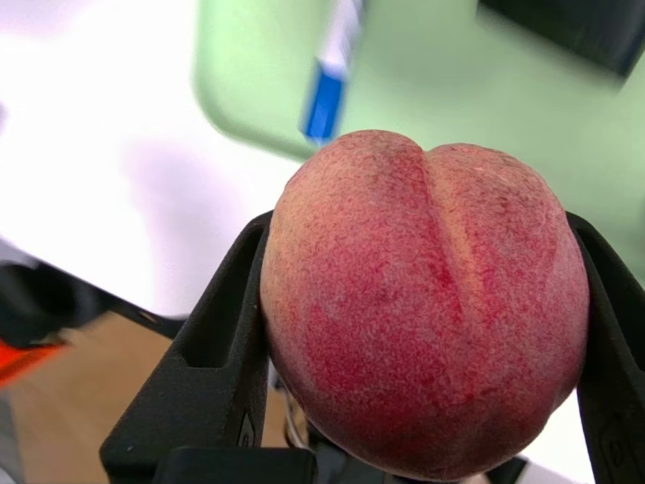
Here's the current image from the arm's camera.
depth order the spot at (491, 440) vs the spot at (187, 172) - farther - the spot at (187, 172)
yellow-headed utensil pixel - no yellow-headed utensil in this image
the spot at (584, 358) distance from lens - 84 millimeters
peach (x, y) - (423, 299)
